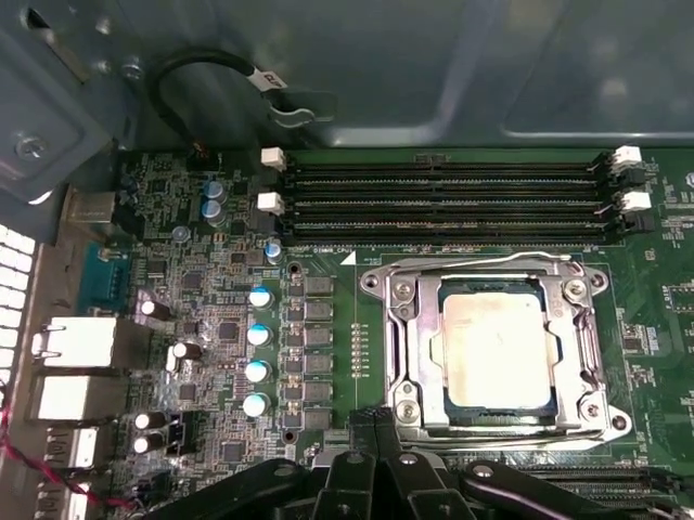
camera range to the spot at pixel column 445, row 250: 18.2 cm.
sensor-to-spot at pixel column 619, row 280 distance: 17.9 cm.
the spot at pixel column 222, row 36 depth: 13.8 cm.
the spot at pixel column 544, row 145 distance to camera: 19.4 cm.
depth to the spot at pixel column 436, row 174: 18.7 cm.
